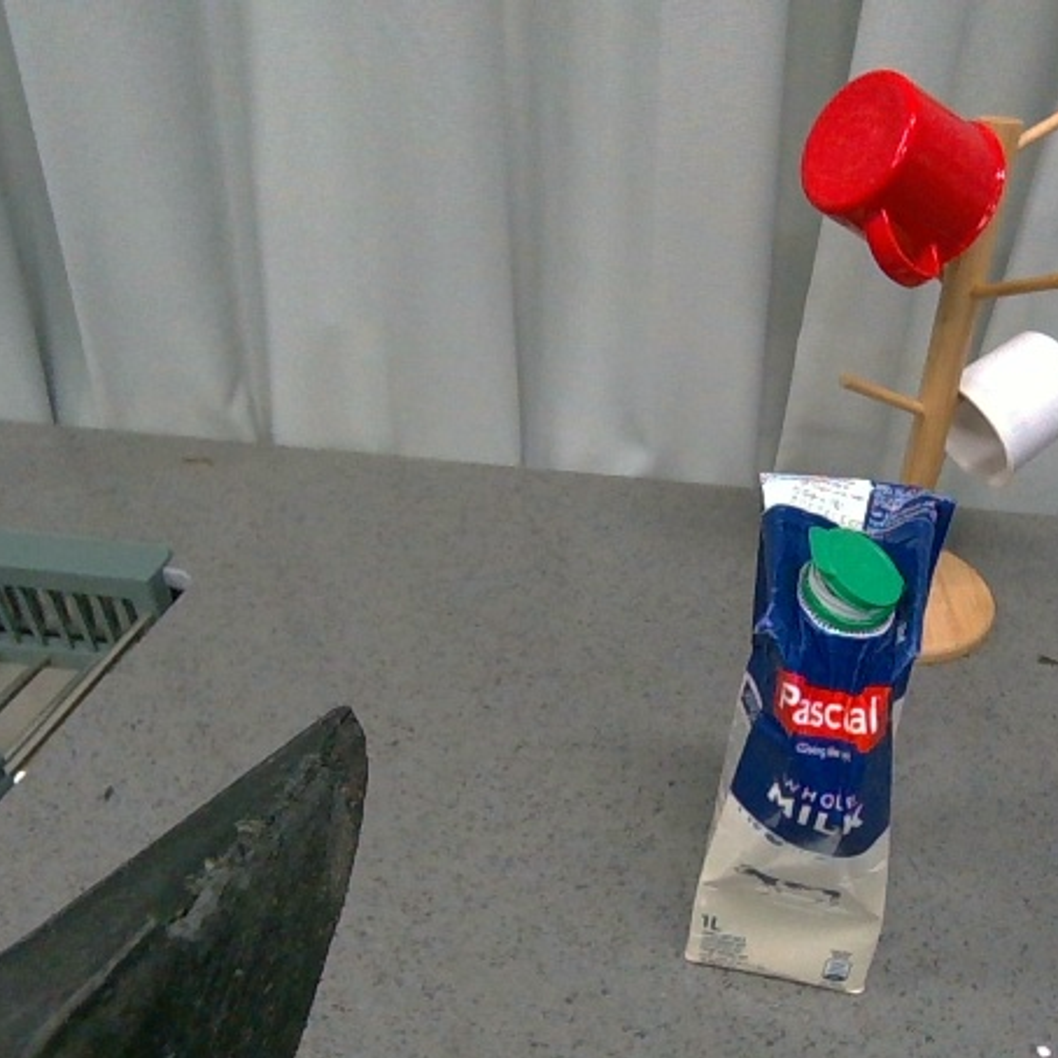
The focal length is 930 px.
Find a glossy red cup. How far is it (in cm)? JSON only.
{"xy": [907, 173], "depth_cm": 39.8}
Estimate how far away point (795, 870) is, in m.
0.318
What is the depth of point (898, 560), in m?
0.297
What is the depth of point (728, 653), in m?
0.554
